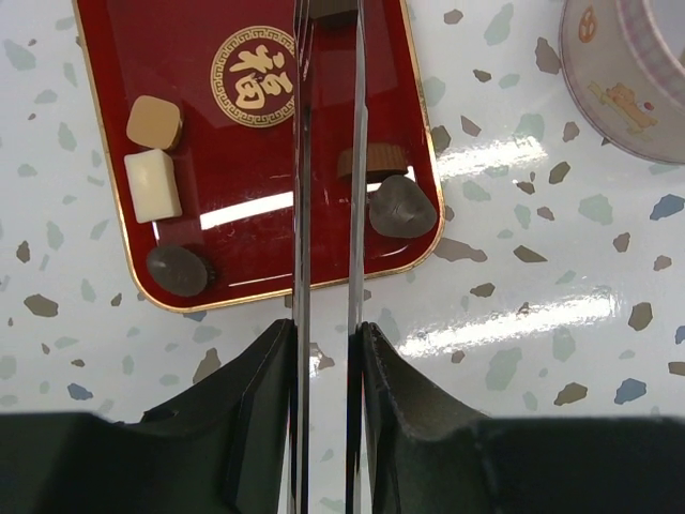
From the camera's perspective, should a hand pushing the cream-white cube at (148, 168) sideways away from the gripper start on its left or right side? right
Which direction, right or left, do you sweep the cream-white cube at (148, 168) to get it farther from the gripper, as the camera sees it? left
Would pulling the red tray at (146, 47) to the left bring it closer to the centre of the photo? no
